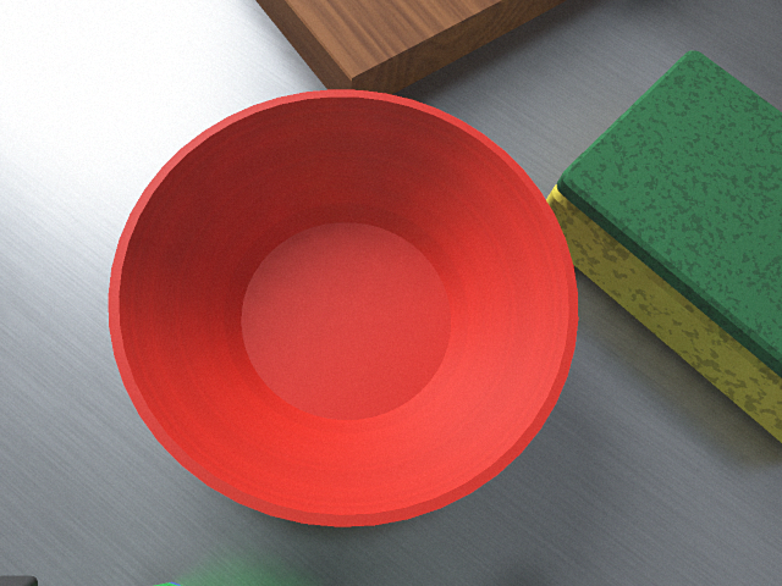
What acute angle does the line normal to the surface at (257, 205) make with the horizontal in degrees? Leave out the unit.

45

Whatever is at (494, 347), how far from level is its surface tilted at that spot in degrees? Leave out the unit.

45

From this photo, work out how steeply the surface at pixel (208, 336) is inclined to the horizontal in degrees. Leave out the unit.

45

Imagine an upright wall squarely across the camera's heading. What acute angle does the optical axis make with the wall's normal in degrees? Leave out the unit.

68

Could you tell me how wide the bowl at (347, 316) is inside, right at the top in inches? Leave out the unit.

4

